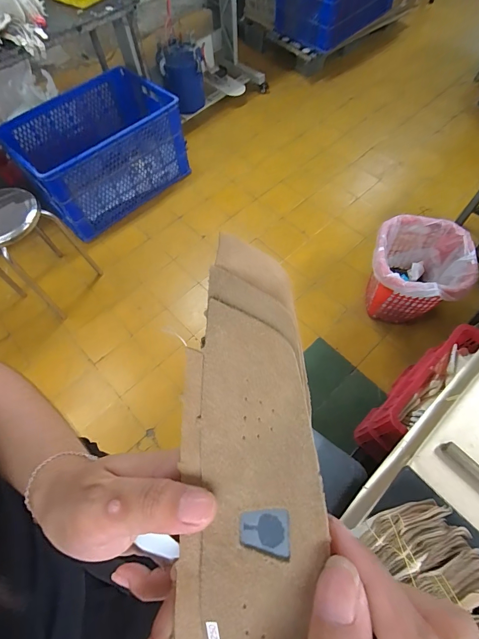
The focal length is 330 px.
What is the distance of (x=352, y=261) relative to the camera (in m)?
1.618

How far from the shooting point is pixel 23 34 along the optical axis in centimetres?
121.8

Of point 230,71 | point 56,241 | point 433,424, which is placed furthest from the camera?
point 230,71

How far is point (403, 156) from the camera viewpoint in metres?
1.903

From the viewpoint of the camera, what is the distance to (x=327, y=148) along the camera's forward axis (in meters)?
1.930

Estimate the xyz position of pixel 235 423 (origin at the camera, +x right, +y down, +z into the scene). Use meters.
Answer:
(-0.002, 0.046, 0.148)

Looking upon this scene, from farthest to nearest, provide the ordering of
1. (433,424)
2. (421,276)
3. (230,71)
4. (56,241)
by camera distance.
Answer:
(230,71)
(56,241)
(421,276)
(433,424)

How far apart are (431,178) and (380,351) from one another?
1.097 metres

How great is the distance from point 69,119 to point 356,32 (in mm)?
1922

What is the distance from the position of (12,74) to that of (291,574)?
215.5 centimetres

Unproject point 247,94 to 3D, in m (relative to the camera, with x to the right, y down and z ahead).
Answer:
(0.056, -1.520, 2.217)

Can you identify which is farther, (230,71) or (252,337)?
(230,71)

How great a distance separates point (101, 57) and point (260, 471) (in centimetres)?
279.6

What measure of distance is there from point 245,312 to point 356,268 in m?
1.579

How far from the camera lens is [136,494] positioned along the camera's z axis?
0.146m

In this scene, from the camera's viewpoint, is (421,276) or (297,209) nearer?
(421,276)

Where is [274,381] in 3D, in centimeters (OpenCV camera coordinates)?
(1.6, 2.8, 14.7)

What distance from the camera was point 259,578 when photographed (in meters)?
0.131

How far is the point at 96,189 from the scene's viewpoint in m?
1.608

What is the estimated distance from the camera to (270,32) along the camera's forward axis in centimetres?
220.3

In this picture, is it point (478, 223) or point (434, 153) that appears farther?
point (434, 153)

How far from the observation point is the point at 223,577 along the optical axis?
0.449 feet

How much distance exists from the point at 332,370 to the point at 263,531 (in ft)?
4.315
